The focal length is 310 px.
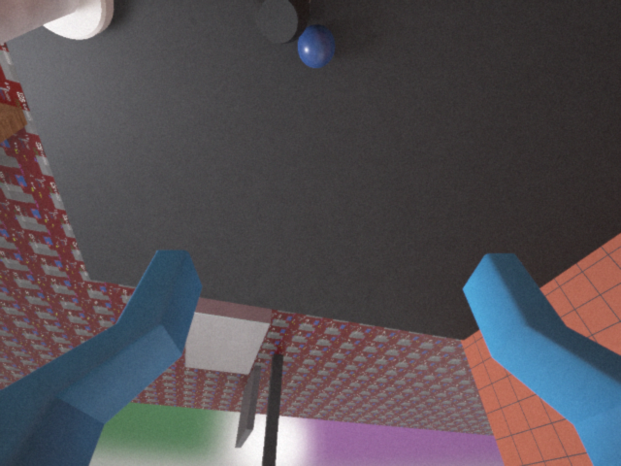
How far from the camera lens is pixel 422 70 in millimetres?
361

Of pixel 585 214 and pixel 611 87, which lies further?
pixel 585 214

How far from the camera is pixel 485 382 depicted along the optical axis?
756 mm

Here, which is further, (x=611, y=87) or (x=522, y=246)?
(x=522, y=246)

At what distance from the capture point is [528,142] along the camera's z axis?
0.425 metres

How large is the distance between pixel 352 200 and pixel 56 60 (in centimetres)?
41.8

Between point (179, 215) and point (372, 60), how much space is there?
0.383 metres

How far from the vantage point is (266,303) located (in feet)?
2.380

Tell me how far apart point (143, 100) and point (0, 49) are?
111.8cm

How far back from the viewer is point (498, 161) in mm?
447

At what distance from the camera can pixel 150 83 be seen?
373mm

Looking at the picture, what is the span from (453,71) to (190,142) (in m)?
0.349

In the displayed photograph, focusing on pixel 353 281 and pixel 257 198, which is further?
pixel 353 281

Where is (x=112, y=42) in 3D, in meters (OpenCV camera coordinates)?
(-0.222, -0.213, 0.343)

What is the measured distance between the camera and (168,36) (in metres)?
0.338

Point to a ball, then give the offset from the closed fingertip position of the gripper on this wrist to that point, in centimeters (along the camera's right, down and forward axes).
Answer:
(316, 46), offset (-0.2, -20.1, 21.0)

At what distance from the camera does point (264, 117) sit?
1.324ft

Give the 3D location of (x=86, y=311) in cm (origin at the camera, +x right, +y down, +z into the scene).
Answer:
(-160.8, 56.2, 220.8)
